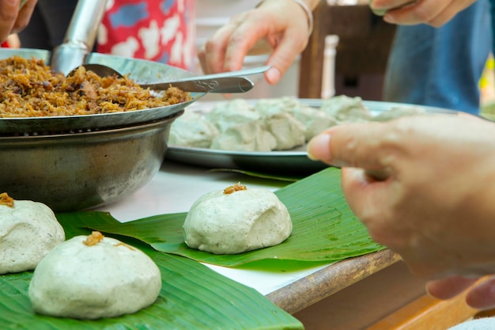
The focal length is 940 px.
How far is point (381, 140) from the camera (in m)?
0.575
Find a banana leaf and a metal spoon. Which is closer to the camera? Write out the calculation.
Banana leaf: at (305, 241), depth ~ 76.8 cm
Metal spoon: at (195, 82), depth ~ 87.9 cm
Compare the depths: 76.8 < 87.9
Answer: banana leaf
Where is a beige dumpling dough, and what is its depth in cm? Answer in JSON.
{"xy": [93, 279], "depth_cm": 64.5}
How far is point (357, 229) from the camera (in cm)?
79.0
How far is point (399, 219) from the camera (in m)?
0.583
